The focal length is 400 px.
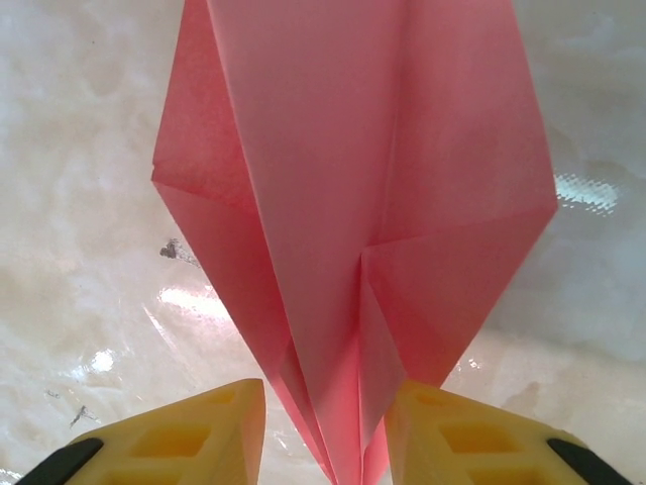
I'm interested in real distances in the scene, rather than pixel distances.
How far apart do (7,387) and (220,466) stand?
0.15m

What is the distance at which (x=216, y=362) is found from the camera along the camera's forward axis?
132 mm

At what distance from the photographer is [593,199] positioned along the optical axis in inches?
3.88

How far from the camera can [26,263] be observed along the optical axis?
0.14 metres

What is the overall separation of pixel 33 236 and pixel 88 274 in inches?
0.89

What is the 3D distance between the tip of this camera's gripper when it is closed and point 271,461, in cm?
6.4

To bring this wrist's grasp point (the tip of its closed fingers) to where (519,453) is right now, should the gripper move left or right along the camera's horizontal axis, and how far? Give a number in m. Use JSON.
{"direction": "right", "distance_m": 0.029}

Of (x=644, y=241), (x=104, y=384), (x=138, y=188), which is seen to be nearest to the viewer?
(x=644, y=241)

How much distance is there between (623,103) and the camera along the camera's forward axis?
92 mm

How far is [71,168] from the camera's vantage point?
123 mm

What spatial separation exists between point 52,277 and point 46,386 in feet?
0.15

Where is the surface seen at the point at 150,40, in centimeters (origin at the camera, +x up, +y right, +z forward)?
(5.7, -4.7, 10.8)

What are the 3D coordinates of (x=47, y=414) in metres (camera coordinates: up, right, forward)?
(-0.066, -0.108, 0.153)

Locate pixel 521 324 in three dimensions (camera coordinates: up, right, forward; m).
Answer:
(-0.022, 0.055, 0.110)

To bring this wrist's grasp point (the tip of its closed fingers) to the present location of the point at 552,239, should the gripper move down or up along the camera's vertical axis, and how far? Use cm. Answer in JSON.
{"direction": "up", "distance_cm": 3.7}

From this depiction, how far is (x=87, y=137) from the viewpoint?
4.69 inches

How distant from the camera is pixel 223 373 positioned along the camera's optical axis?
5.22 inches

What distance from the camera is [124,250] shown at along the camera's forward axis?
5.01 inches

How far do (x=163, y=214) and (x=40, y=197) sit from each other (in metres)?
0.04

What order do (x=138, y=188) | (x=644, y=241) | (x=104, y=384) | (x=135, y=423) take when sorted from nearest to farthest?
(x=135, y=423) → (x=644, y=241) → (x=138, y=188) → (x=104, y=384)

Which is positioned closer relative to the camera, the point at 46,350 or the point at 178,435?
the point at 178,435

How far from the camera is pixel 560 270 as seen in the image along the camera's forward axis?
0.343 ft

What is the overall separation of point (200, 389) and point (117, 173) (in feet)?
0.25

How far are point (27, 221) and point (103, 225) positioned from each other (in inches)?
1.14

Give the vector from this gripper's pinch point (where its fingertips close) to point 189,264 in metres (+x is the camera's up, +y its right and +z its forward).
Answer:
(0.030, -0.043, 0.031)

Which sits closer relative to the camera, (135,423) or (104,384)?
(135,423)

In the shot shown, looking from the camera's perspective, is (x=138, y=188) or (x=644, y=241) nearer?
(x=644, y=241)
